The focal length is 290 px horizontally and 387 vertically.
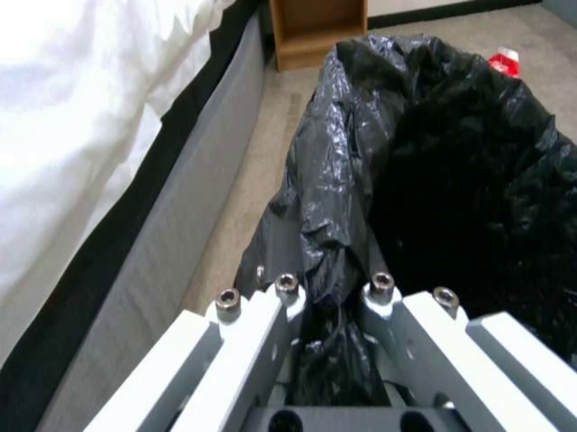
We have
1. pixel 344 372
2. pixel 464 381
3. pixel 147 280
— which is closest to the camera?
pixel 464 381

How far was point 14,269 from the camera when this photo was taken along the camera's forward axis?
0.252 metres

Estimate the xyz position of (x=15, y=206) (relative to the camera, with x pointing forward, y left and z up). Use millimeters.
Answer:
(252, 239, 5)

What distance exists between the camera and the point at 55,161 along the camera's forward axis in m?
0.290

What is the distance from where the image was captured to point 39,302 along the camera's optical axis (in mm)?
291

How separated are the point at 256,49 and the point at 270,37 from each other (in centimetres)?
34.6

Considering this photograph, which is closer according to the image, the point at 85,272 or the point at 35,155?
the point at 35,155

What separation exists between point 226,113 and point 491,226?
0.747 meters

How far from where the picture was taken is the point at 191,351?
75mm

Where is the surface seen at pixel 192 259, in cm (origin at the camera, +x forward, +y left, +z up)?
(65.3, 21.5, -7.6)

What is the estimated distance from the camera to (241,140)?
0.943 meters

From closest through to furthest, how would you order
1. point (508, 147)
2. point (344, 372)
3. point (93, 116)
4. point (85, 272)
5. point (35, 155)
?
point (344, 372), point (508, 147), point (35, 155), point (93, 116), point (85, 272)

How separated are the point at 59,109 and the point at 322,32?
4.292 ft

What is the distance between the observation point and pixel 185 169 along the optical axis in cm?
62.8

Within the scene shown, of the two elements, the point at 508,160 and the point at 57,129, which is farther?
the point at 57,129

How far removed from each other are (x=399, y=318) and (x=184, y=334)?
6.2 centimetres

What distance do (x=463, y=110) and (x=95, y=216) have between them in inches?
15.38

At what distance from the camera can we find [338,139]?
12.0 cm

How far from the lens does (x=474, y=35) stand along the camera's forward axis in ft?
4.215

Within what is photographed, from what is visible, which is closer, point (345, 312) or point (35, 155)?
point (345, 312)

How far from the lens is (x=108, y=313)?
1.384 ft

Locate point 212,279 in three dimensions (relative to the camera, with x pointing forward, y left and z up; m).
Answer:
(0.669, 0.174, -0.111)
